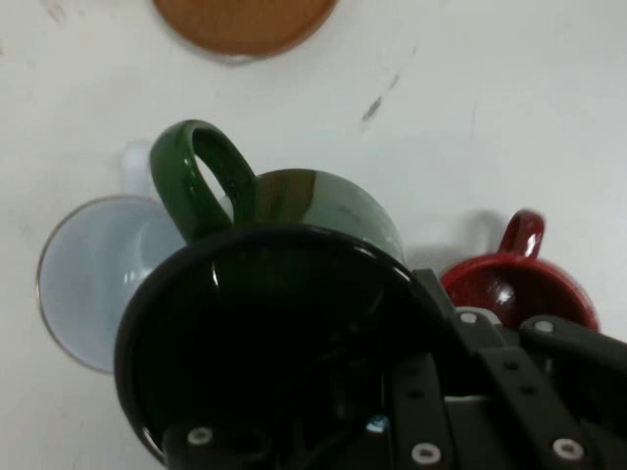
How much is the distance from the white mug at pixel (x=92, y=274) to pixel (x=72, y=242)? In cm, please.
2.7 cm

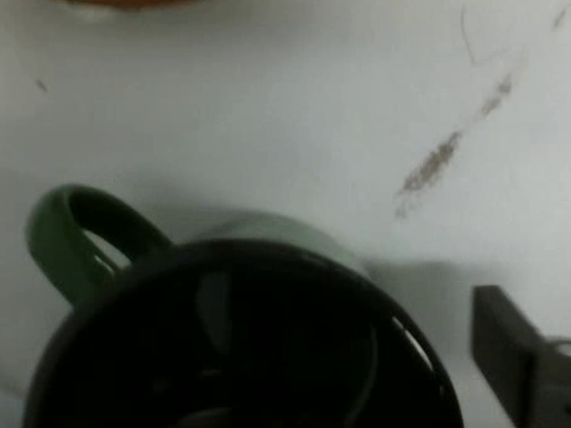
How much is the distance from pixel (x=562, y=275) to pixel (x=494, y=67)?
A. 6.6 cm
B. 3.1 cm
A.

